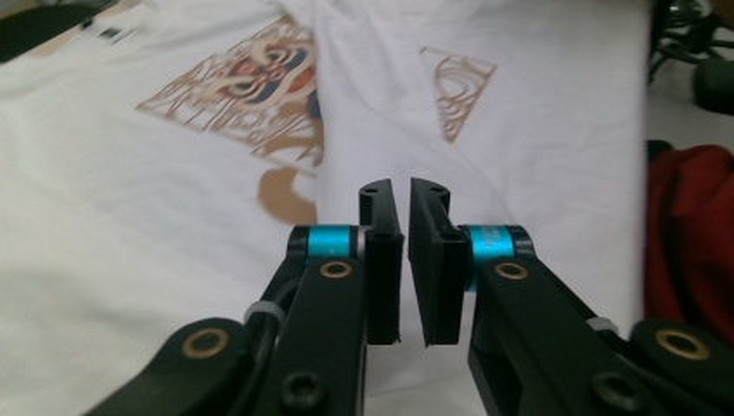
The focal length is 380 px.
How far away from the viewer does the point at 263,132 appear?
27.0 centimetres

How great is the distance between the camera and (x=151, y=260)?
8.15 inches

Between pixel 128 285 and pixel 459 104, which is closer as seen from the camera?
pixel 128 285

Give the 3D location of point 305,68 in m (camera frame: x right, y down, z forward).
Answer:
(-0.052, -0.119, 0.319)

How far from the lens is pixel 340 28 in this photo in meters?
0.352

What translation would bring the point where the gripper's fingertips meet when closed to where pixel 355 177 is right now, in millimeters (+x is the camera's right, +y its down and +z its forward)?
(-17, -26, 122)

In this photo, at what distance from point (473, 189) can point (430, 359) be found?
0.105 metres

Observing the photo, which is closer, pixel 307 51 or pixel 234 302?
pixel 234 302

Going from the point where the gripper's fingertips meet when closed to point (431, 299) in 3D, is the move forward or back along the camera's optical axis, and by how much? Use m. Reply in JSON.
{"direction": "back", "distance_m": 0.031}

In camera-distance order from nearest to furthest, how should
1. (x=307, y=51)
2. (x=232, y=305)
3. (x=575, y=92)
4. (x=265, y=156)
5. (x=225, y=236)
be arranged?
1. (x=232, y=305)
2. (x=225, y=236)
3. (x=265, y=156)
4. (x=575, y=92)
5. (x=307, y=51)

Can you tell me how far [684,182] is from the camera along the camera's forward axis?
1.019ft

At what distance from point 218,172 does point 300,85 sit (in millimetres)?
103

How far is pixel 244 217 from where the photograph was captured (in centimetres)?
22.3

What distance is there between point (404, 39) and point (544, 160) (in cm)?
17.7

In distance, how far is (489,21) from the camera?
354mm

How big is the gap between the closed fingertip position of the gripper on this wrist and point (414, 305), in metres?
0.082

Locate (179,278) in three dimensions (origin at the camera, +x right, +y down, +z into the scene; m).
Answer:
(-0.100, 0.037, 0.200)

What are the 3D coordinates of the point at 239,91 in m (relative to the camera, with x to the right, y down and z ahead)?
(-0.103, -0.095, 0.304)

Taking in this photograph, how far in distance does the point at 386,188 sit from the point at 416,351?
0.098 meters

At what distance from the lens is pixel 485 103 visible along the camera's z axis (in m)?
0.279

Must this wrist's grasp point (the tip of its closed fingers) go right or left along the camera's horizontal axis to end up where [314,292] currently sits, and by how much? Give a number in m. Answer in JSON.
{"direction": "left", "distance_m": 0.019}

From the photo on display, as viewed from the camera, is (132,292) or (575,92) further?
(575,92)

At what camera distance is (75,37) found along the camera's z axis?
0.375 metres

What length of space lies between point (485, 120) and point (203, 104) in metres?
0.215

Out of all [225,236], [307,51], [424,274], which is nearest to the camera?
[424,274]

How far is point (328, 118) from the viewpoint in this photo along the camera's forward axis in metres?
0.272

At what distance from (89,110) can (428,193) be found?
1.047ft
